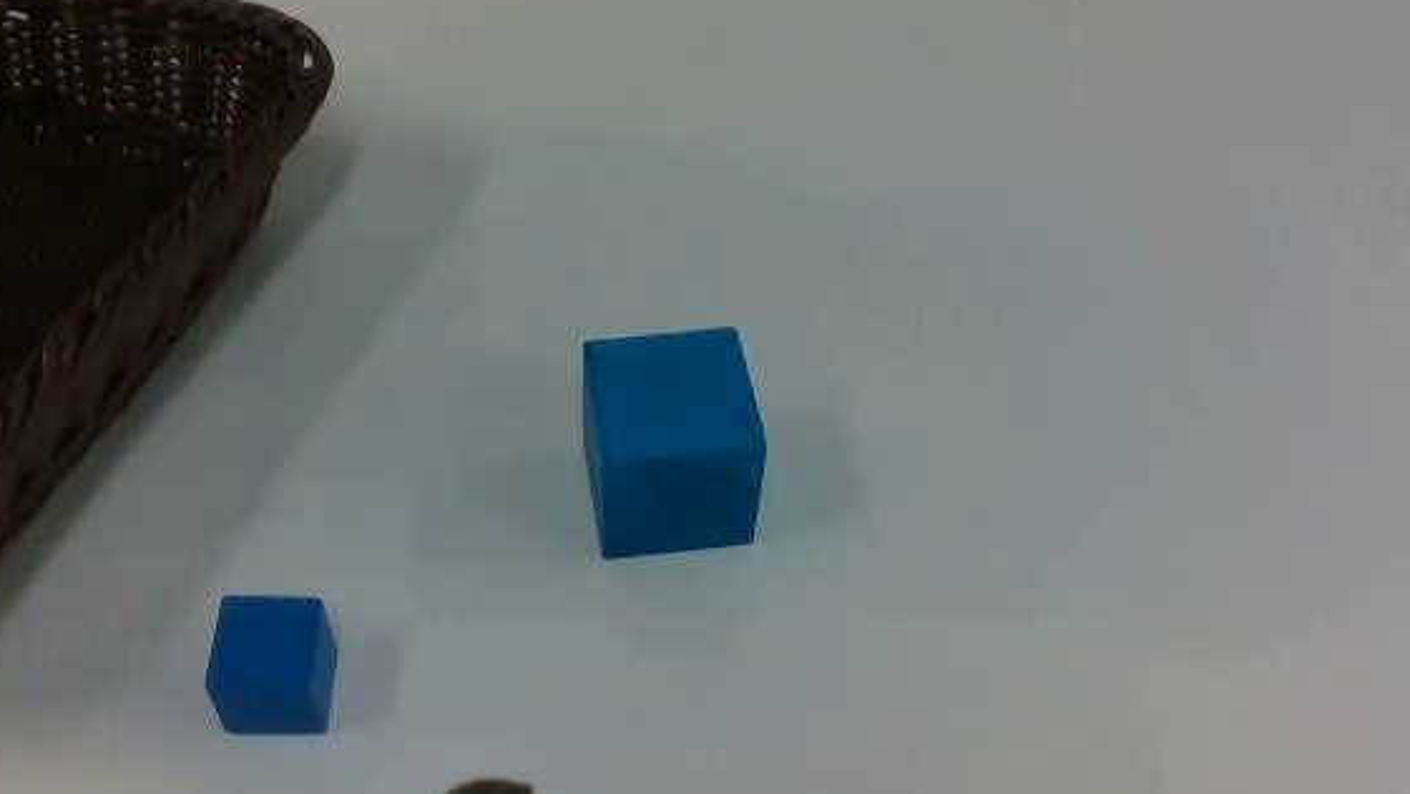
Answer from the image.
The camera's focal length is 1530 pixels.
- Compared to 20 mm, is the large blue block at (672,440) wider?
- Yes.
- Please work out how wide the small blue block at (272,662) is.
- 36 mm.
